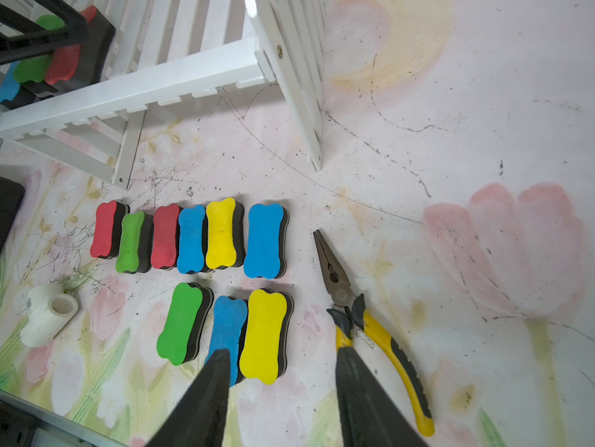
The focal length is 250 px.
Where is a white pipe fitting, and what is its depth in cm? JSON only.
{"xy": [46, 313], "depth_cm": 30.6}
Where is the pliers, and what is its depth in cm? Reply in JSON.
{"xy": [382, 341], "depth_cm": 19.7}
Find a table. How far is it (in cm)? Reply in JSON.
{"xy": [486, 116], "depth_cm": 22.5}
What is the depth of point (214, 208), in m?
0.278
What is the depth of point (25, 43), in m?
0.156
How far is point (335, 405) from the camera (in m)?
0.209
